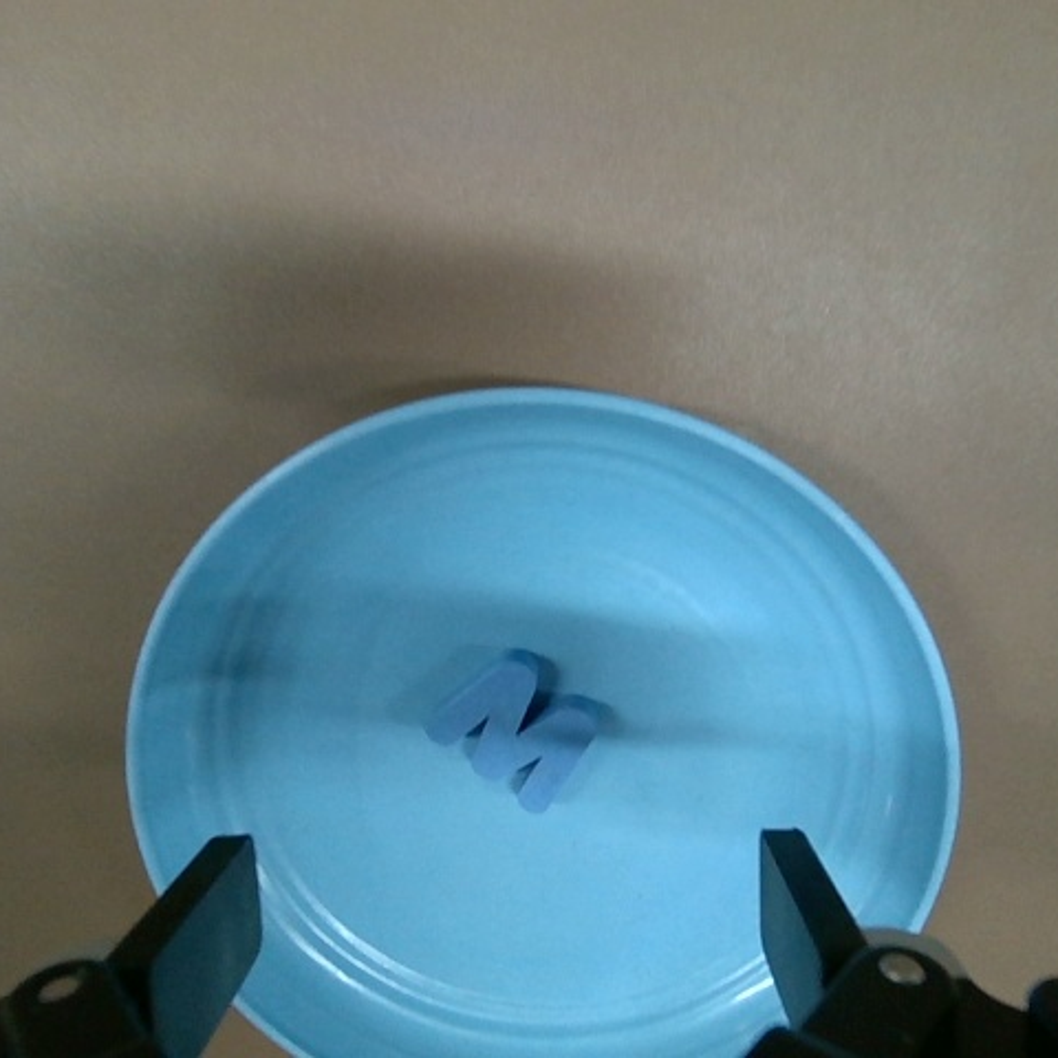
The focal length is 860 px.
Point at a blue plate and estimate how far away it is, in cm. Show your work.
Location: (296, 574)
Edge pixels: (128, 724), (955, 724)
Size in the image = 955 − 128 = 827 px
Physical size ≈ 19.1 cm
Distance = focal length × physical size / size in the image = 860 × 19.1 / 827 = 19.9 cm
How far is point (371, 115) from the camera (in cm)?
19.0
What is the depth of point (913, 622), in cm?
18.7
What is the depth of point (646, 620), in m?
0.212
